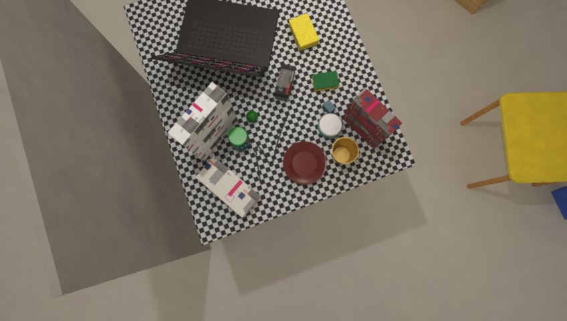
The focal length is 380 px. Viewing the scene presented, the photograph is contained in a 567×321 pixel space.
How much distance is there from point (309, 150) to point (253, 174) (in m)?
0.217

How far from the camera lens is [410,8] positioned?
2.448 m

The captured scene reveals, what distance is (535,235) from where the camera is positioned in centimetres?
220.8

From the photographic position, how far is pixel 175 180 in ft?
6.353

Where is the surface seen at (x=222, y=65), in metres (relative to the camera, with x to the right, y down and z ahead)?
(-0.199, -0.308, 1.254)

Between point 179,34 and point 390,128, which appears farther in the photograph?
point 179,34

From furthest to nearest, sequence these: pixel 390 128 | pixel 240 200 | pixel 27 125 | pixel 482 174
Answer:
pixel 482 174 > pixel 240 200 > pixel 390 128 > pixel 27 125

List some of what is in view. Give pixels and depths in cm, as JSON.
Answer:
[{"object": "block", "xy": [328, 107], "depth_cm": 135.6}, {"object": "box", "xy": [285, 82], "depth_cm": 133.9}, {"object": "laptop", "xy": [225, 37], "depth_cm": 142.1}, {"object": "jar", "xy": [239, 139], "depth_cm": 127.1}]

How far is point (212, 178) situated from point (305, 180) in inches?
12.48

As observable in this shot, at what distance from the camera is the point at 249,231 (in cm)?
221.1

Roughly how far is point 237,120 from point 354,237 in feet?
3.848

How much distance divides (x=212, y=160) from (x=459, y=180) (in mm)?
1594

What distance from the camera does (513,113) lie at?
1854mm

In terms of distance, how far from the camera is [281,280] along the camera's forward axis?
7.103 ft

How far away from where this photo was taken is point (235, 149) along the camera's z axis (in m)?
1.339

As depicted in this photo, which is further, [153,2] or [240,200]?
[153,2]

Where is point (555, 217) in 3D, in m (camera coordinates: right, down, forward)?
(1.572, 0.327, 2.225)

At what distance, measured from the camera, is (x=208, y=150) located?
4.323 feet
